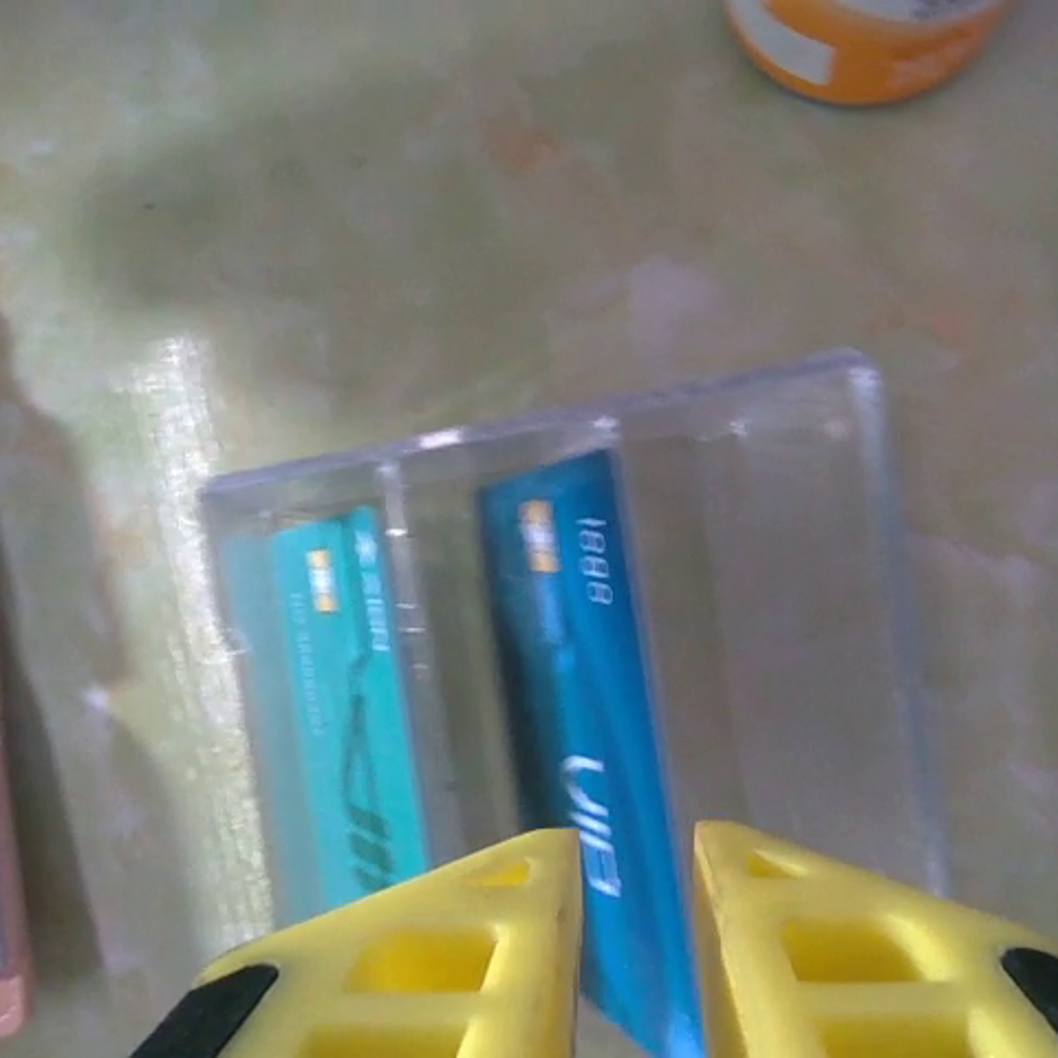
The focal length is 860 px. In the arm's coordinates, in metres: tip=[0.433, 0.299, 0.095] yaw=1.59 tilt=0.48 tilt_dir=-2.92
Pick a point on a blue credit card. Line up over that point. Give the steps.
Blue credit card: at (554, 530)
Going straight down, the gripper lands at: (648, 825)
Gap right in the picture ≈ -0.010 m
Gap up in the picture ≈ 0.037 m
Picture right, in the arm's axes = (cos(yaw), sin(yaw)) = (cos(1.59), sin(1.59)) = (-0.019, 1.000)
Picture up, in the arm's axes = (-sin(yaw), cos(yaw)) = (-1.000, -0.019)
Move = gap right × picture right + gap up × picture up = -0.010 × (-0.019, 1.000) + 0.037 × (-1.000, -0.019) = (-0.037, -0.011) m
New position = tip + move = (0.433, 0.299) + (-0.037, -0.011) = (0.396, 0.288) m
Length of the move = √((-0.037)² + (-0.011)²) = 0.039 m
Lined up to begin with (within 0.02 m)? 0.039 ≥ 0.02, so no
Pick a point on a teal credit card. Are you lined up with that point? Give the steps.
Teal credit card: at (338, 770)
Going straight down, the gripper lands at: (648, 825)
Gap right in the picture ≈ -0.058 m
Gap up in the picture ≈ -0.003 m
Picture right, in the arm's axes = (cos(yaw), sin(yaw)) = (cos(1.59), sin(1.59)) = (-0.019, 1.000)
Picture up, in the arm's axes = (-sin(yaw), cos(yaw)) = (-1.000, -0.019)
Move = gap right × picture right + gap up × picture up = -0.058 × (-0.019, 1.000) + (-0.003) × (-1.000, -0.019) = (0.004, -0.058) m
New position = tip + move = (0.433, 0.299) + (0.004, -0.058) = (0.437, 0.241) m
Length of the move = √(0.004² + (-0.058)²) = 0.058 m
Lined up (within 0.02 m)? 0.058 ≥ 0.02, so no
